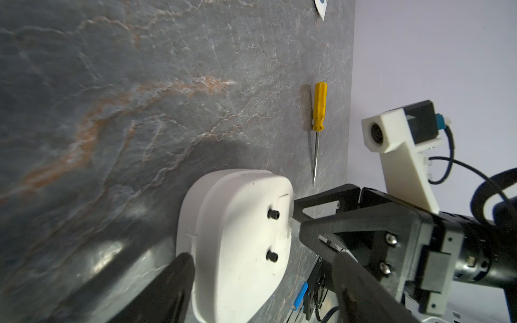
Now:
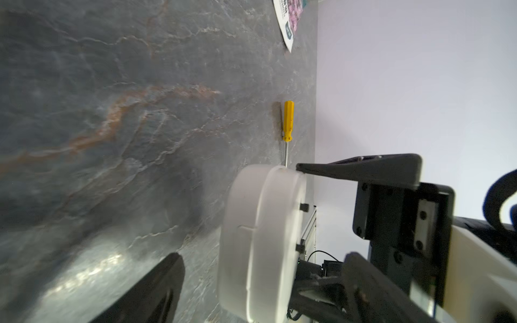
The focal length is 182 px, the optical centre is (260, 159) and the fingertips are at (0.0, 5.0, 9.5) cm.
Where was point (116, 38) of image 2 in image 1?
[76, 23]
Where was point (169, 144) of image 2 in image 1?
[169, 159]
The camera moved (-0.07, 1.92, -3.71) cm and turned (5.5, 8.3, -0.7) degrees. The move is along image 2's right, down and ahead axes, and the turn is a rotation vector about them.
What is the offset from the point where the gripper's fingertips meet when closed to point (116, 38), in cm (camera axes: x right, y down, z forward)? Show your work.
In image 1: (76, 23)
Lens distortion: small
With the camera's turn undone = (76, 23) rotated by (-5.5, -8.3, 0.7) degrees = (32, 26)
Parallax in x = 32 - 116 = -84 px
Pixels from centre = 32 - 260 = -228 px
Depth = (focal length * move right - pixels from centre * move ahead) / parallax = (182 * (-0.07) - (-228) * (-3.71)) / (-84) = (-12.74 - 845.88) / (-84) = -858.62 / (-84) = 10.2 cm
Right of the camera: about -8.1 cm
Down from the camera: about -6.4 cm
Offset = (right, down, depth) - fingertips = (-8.1, -6.4, 10.2) - (0.0, 5.0, 9.5) = (-8.1, -11.4, 0.7) cm
Between the fingers? no
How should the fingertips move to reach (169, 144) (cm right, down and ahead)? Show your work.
In image 1: (169, 159)
Lens distortion: small
With the camera's turn undone = (169, 159) rotated by (-5.5, -8.3, 0.7) degrees = (133, 176)
Parallax in x = 133 - 169 = -36 px
Pixels from centre = 133 - 260 = -127 px
Depth = (focal length * move right - pixels from centre * move ahead) / parallax = (182 * (-0.07) - (-127) * (-3.71)) / (-36) = (-12.74 - 471.17) / (-36) = -483.91 / (-36) = 13.4 cm
Right of the camera = (x - centre x) * depth / focal length = (169 - 260) * 13.4 / 182 = -6.7 cm
Down from the camera = (y - centre y) * depth / focal length = (144 - 159) * 13.4 / 182 = -1.1 cm
Offset = (right, down, depth) - fingertips = (-6.7, -1.1, 13.4) - (0.0, 5.0, 9.5) = (-6.7, -6.1, 3.9) cm
Between the fingers? no
